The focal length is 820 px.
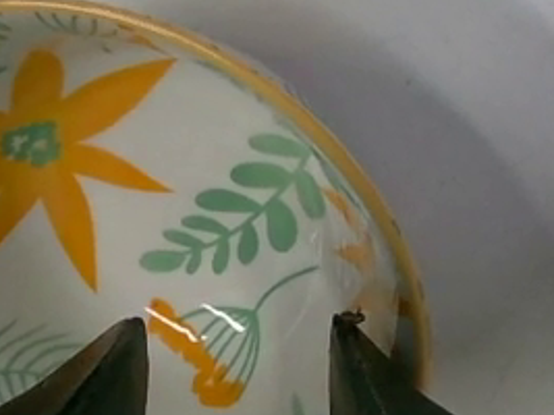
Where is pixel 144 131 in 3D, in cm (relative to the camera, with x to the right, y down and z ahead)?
(-2.9, -1.7, 18.2)

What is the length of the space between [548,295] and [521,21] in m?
0.062

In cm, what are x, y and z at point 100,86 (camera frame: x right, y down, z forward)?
(-3.7, -2.5, 17.1)

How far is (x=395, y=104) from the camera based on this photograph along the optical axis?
170 millimetres

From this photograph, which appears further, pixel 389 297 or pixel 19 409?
pixel 389 297

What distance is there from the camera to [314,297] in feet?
0.638

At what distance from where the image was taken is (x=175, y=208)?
19.4 centimetres

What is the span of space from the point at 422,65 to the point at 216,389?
0.297ft

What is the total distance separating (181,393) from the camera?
19.9cm

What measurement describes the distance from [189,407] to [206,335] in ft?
0.060

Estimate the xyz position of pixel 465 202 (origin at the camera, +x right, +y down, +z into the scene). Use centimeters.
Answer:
(4.0, -0.1, 17.6)

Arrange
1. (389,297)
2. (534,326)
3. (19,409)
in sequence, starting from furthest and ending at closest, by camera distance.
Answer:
1. (534,326)
2. (389,297)
3. (19,409)

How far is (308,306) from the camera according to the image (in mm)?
195

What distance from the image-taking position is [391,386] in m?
0.108

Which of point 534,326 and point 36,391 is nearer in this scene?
point 36,391

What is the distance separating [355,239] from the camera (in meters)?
0.174

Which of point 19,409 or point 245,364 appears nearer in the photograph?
point 19,409

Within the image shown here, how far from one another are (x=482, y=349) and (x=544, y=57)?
2.87 inches

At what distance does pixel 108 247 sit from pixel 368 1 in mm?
86

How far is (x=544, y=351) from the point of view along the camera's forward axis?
7.46 inches

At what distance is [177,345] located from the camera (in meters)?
0.205

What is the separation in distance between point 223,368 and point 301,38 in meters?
0.082

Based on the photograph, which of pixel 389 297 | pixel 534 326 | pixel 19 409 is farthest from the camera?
pixel 534 326
